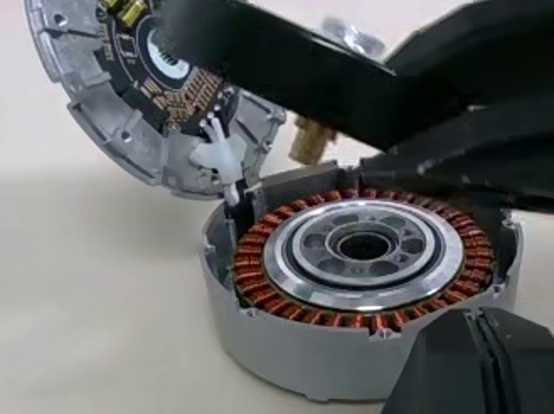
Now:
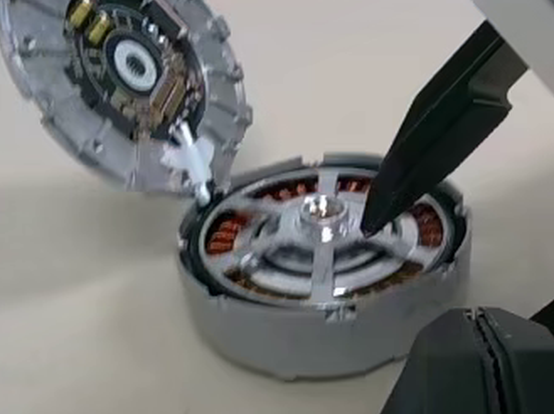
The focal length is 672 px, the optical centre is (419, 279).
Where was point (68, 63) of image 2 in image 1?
[99, 46]
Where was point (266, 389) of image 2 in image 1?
[295, 410]
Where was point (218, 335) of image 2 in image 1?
[245, 349]
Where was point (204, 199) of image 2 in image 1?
[233, 200]
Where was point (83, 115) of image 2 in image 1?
[112, 103]
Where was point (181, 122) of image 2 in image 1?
[212, 116]
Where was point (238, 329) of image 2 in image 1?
[268, 343]
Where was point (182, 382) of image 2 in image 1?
[203, 398]
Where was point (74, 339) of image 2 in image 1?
[87, 344]
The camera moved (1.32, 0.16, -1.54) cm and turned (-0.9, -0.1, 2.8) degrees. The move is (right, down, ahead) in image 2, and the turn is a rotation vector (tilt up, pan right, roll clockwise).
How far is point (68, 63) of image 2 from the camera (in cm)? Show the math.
Match in image 1: (99, 46)
Lens distortion: too large to triangulate
Estimated depth ≈ 19.4 cm
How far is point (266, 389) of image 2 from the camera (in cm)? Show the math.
Match in image 1: (295, 410)
Lens distortion: small
Corrected for the turn = (295, 410) rotated by (0.9, 0.1, -2.8) degrees = (303, 405)
Disparity in x = 303 - 266 = 37 px
Pixels from centre = 303 - 419 = -116 px
Depth = (focal length × move right - pixels from centre × move ahead) / disparity = (672 × 1.32 - (-116) × (-1.54)) / 37 = (887.04 - 178.64) / 37 = 708.4 / 37 = 19.1 cm
